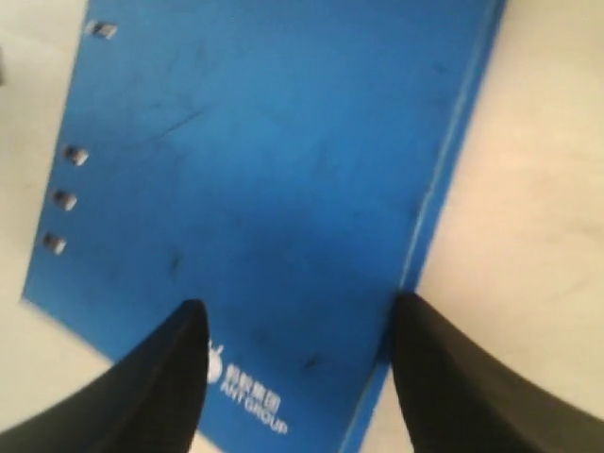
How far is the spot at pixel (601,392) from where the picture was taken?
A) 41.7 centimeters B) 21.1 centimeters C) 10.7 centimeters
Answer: C)
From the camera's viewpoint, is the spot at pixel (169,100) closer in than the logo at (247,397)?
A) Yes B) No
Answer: B)
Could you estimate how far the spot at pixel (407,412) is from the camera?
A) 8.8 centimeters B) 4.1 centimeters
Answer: A)
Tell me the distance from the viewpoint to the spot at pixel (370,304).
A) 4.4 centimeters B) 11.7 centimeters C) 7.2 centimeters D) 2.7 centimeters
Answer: B)
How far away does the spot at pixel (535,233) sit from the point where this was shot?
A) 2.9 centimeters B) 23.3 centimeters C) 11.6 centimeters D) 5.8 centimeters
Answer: C)
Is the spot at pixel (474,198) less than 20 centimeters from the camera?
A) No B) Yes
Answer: B)
